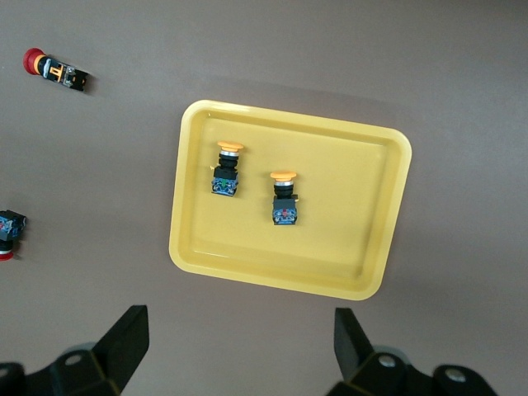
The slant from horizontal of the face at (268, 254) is 1 degree.
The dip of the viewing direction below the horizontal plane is 79 degrees.
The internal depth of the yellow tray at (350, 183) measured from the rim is 1 inch.
